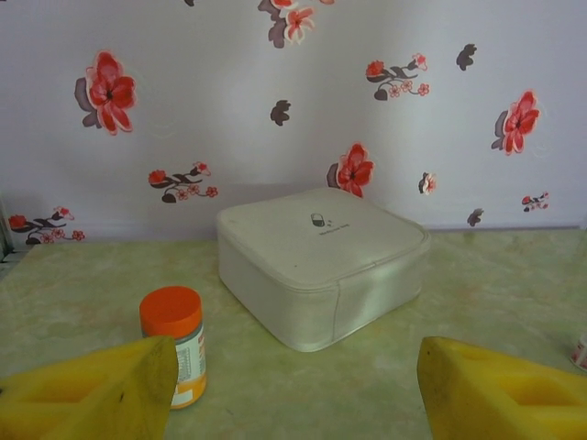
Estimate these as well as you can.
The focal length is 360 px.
farther target (the pill bottle @ column 172, row 312, the white case @ column 322, row 266):
the white case
the pill bottle @ column 172, row 312 to the white case @ column 322, row 266 straight line:
6.9 in
farther one between point column 427, row 122 and point column 498, row 399:
point column 427, row 122
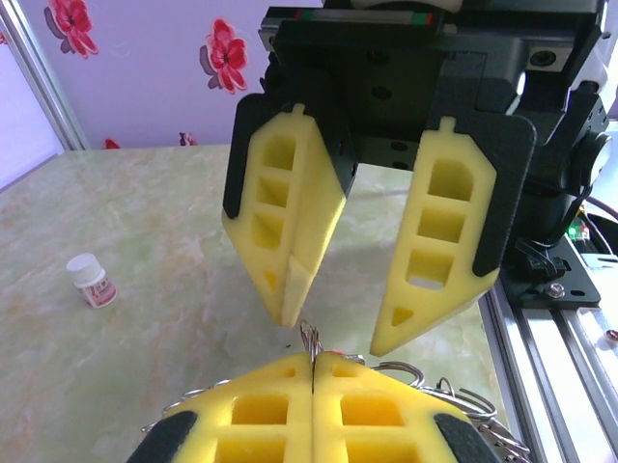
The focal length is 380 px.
farther target (point column 316, row 268, the small white bottle @ column 92, row 280):
the small white bottle @ column 92, row 280
point column 73, row 35 to the small white bottle @ column 92, row 280 straight line:
21.3 in
farther one between point column 41, row 93 and point column 411, row 121:
point column 41, row 93
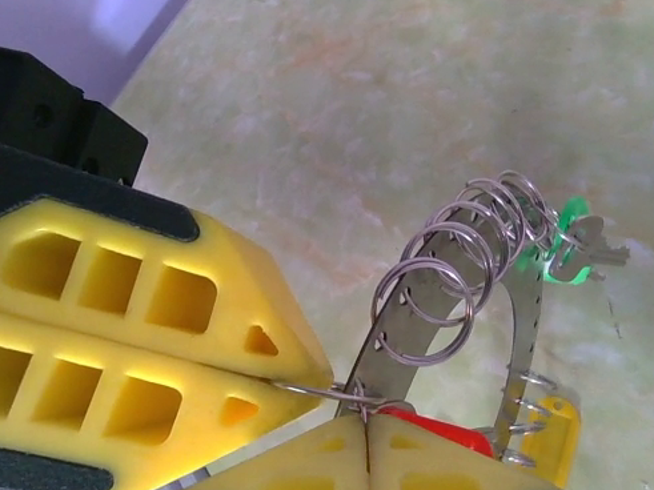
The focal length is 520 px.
farther target (point column 630, row 1, point column 592, row 441):
point column 630, row 1
point column 552, row 4 to point column 630, row 1 straight line:
1.8 in
farther one between point column 349, row 228 and point column 610, row 321:
point column 349, row 228
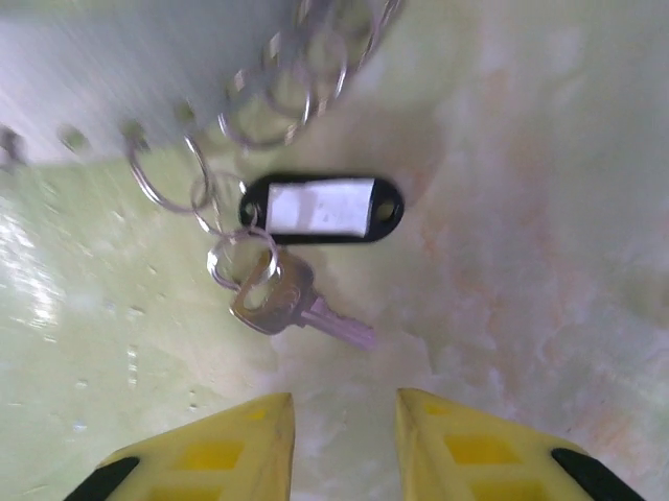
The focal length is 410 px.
farther target (point column 551, row 405, the key @ column 283, row 297):
point column 551, row 405
point column 254, row 306 to point column 375, row 78 straight line:
2.9 in
